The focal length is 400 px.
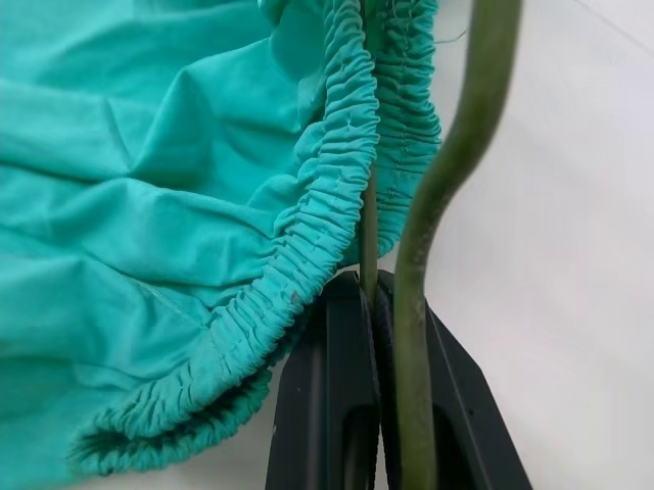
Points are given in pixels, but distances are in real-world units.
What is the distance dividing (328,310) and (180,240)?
45 mm

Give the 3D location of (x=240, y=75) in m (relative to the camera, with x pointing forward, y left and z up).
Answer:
(0.106, 0.021, 0.045)

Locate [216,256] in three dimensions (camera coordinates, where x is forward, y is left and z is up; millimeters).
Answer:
(93, 24, -3)

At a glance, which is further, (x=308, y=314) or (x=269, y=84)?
(x=269, y=84)

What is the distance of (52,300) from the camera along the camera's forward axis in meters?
0.09

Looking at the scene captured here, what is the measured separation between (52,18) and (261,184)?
9.5cm

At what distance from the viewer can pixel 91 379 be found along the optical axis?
8.7 cm

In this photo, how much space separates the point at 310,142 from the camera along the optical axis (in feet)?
0.29

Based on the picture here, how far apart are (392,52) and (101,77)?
0.295 ft

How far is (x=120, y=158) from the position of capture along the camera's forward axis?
10.8 centimetres

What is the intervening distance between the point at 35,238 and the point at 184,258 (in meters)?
0.04

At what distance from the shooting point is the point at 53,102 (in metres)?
0.12

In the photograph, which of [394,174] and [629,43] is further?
[629,43]

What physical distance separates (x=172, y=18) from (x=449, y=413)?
0.426 ft

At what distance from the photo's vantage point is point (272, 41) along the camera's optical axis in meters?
0.10

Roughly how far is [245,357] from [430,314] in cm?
3.3

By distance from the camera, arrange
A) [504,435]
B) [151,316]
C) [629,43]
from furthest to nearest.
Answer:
[629,43] > [151,316] > [504,435]

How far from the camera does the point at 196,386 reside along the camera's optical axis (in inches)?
2.81

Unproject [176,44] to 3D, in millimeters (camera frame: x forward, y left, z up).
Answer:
(122, 45, 61)

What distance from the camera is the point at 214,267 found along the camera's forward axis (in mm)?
92

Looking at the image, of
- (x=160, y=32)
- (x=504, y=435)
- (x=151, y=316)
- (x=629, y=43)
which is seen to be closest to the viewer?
(x=504, y=435)

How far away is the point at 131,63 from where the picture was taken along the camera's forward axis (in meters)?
0.12
